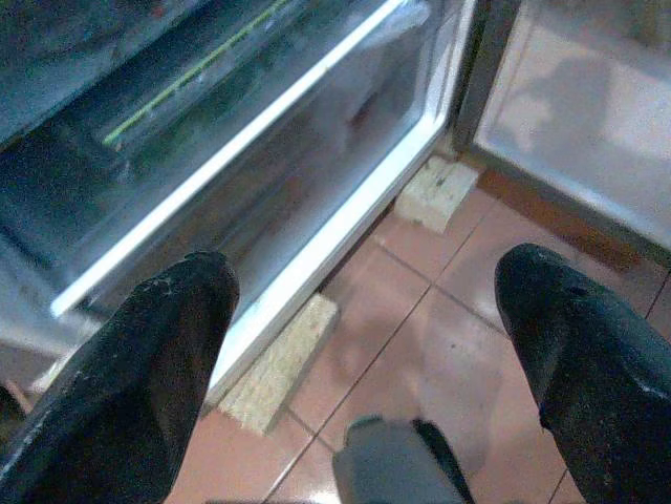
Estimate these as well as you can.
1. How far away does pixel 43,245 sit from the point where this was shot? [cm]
26.5 cm
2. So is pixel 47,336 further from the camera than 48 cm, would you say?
no
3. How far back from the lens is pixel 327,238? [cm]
55.9 cm
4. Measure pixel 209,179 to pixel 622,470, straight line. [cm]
26.9 cm
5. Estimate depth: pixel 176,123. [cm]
29.9 cm
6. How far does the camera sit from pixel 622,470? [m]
0.060 m
